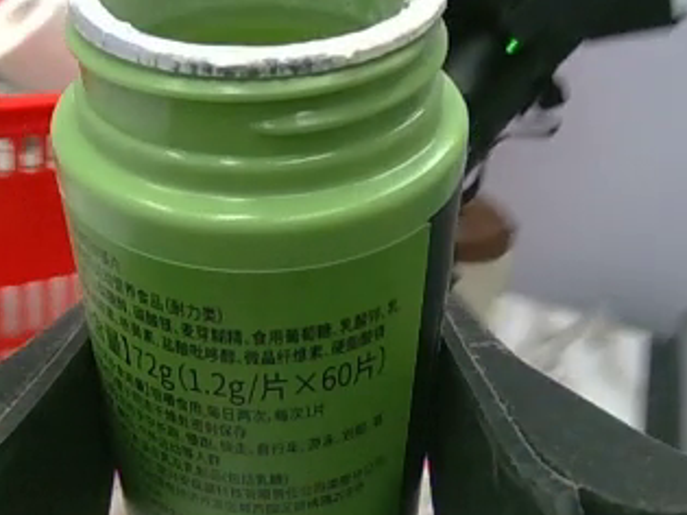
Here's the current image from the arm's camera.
The range from the camera to the spot at pixel (x=415, y=393) is 11.4 centimetres.
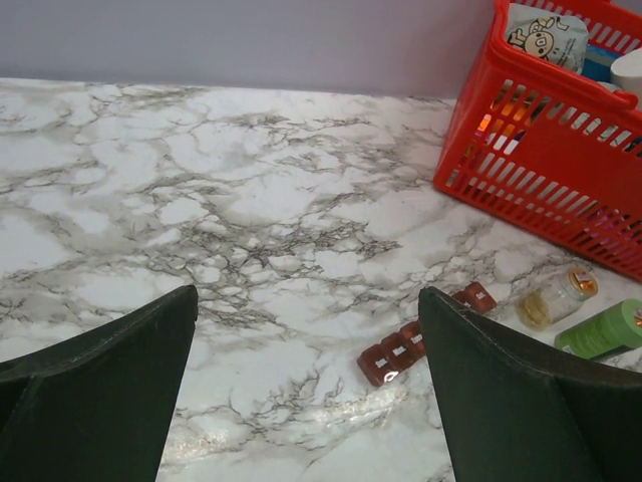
The range from the camera to the spot at pixel (x=241, y=71) is 64.0 centimetres.
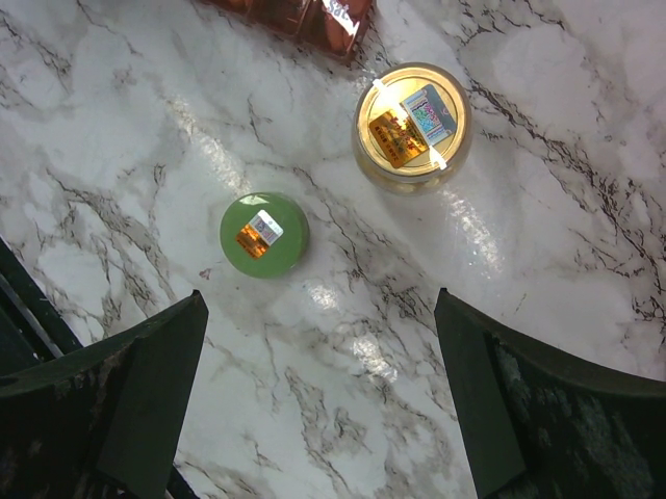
The range from the camera to the spot at pixel (x=253, y=119) is 24.1 centimetres.
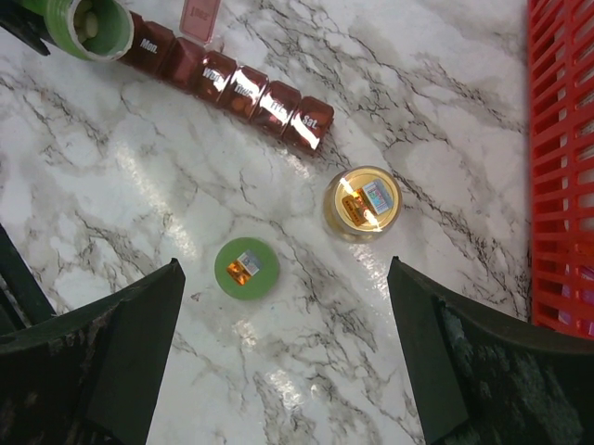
The range from the camera to the spot at pixel (x=176, y=292) is 14.2 centimetres.
